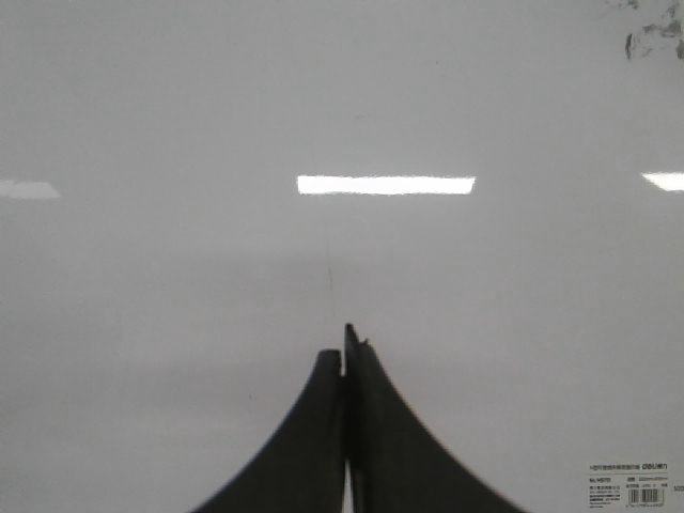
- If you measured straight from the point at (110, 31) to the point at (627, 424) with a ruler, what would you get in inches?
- 14.7 inches.
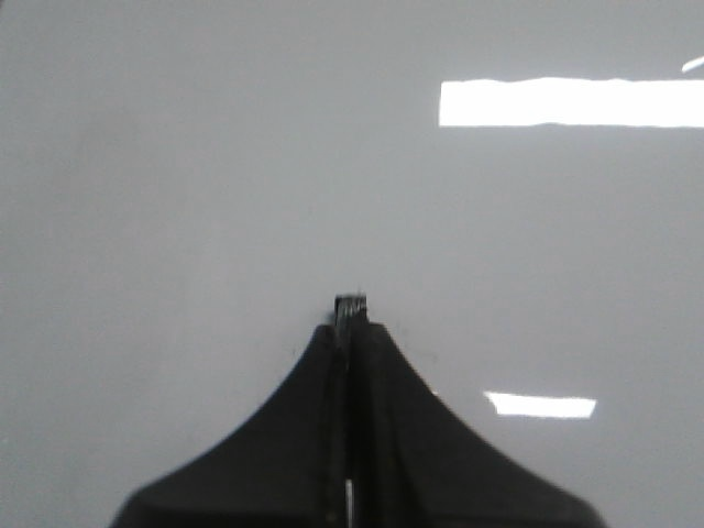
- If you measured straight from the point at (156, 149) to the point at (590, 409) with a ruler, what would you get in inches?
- 14.7 inches.
